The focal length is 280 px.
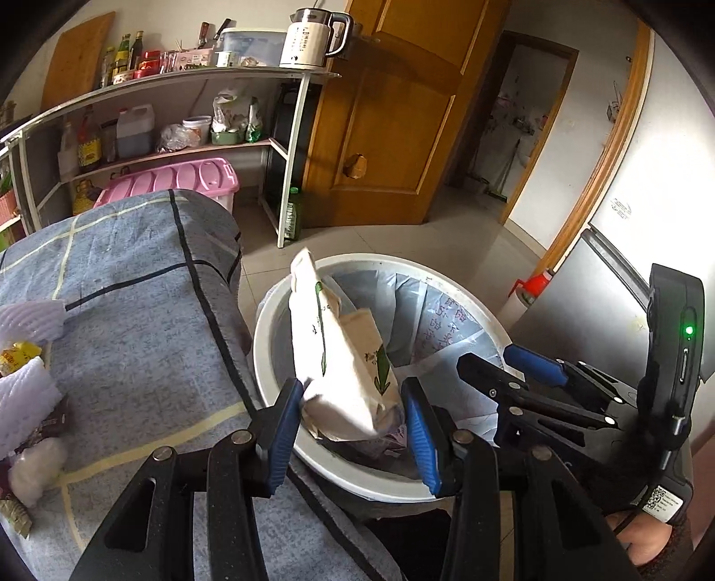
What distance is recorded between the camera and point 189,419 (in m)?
0.136

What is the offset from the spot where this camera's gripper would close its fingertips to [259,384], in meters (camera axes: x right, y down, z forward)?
(-0.061, 0.012, 0.036)

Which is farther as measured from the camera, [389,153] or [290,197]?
[389,153]

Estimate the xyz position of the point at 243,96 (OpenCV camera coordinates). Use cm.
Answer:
(-42.2, -82.1, 73.8)

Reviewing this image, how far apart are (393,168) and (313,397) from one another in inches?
52.81

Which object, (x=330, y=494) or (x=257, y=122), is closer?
(x=330, y=494)

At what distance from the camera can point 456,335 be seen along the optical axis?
0.309 m

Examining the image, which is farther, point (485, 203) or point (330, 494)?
point (485, 203)

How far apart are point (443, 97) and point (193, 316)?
55.40 inches

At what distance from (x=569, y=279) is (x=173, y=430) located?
2.394ft

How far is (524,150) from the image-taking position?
101.91 inches

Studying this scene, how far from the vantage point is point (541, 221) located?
188.0cm

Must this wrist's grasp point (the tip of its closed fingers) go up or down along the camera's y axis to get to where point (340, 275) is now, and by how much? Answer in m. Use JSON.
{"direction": "up", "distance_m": 0.074}

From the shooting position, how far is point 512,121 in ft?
7.528

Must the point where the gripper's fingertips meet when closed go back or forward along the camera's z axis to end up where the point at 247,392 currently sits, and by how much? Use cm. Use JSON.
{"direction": "forward", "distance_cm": 3.2}

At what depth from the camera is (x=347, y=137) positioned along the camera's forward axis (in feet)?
3.240

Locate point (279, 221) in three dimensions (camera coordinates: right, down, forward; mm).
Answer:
(-329, -399, 1124)

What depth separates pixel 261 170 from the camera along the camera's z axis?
3.808 ft

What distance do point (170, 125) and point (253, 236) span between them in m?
0.646

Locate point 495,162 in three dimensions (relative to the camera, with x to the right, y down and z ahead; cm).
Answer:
(174.1, -186.5, 269.7)

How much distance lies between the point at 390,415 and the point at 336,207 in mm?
1264

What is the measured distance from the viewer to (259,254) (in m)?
1.064

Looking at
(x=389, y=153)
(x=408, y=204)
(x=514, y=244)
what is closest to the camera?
(x=389, y=153)

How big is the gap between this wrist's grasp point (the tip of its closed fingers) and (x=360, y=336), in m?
0.024

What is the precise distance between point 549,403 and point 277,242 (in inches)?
46.07

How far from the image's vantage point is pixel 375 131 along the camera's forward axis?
1010 mm

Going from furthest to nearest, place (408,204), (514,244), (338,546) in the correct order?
(514,244)
(408,204)
(338,546)
